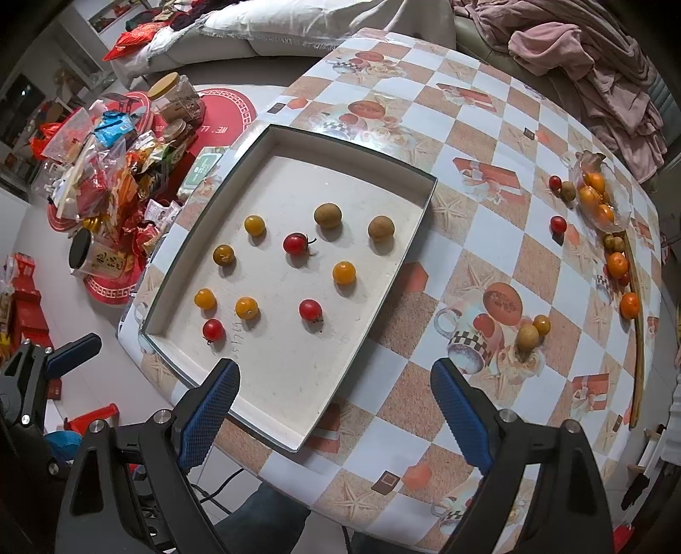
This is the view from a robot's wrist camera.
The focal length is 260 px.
depth to the spot at pixel 446,135 (meters)	0.28
depth to the spot at pixel 376,106 (meters)	0.30
depth to the spot at pixel 387,172 (meters)	0.26
depth to the spot at pixel 381,397 (meters)	0.23
depth to the spot at pixel 247,248 (meters)	0.27
depth to the spot at pixel 192,416 (meters)	0.07
lens-to-spot at pixel 377,372 distance (meters)	0.23
range the spot at pixel 192,416 to the spot at pixel 446,135 (meters)	0.37
